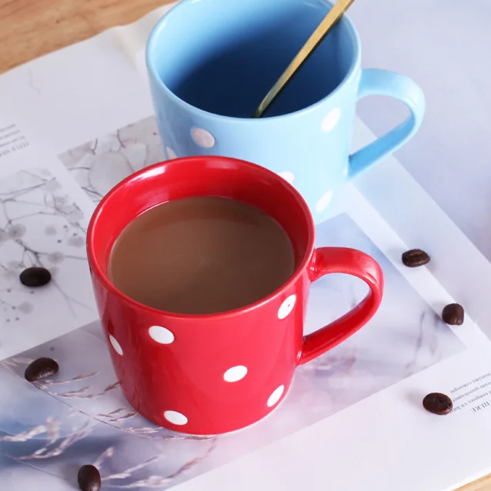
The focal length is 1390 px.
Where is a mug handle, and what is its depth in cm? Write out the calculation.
Pixel: (353, 316)
Endpoints: (315, 358), (358, 252)
Size in pixels = √((358 − 315)² + (358 − 252)²) = 114 px
Real size ≈ 4.3 cm
Depth = focal length × real size ÷ size in pixels = 1390 × 4.3 ÷ 114 = 52.4 cm
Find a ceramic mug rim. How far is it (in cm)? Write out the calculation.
Pixel: (197, 160)
Endpoints: (86, 245), (314, 229)
Size in pixels = √((314 − 86)² + (245 − 229)²) = 229 px
Real size ≈ 8.2 cm
Depth = focal length × real size ÷ size in pixels = 1390 × 8.2 ÷ 229 = 49.8 cm
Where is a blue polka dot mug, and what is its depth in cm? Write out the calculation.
Pixel: (243, 69)
Endpoints: (151, 35), (400, 145)
Size in pixels = √((400 − 151)² + (145 − 35)²) = 272 px
Real size ≈ 11.6 cm
Depth = focal length × real size ÷ size in pixels = 1390 × 11.6 ÷ 272 = 59.3 cm
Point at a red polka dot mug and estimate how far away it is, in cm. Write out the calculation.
Pixel: (222, 342)
Endpoints: (203, 432), (235, 160)
Size in pixels = √((235 − 203)² + (432 − 160)²) = 274 px
Real size ≈ 10.2 cm
Depth = focal length × real size ÷ size in pixels = 1390 × 10.2 ÷ 274 = 51.7 cm
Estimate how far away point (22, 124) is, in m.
0.65
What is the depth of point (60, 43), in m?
0.69
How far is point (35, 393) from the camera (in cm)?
55.7
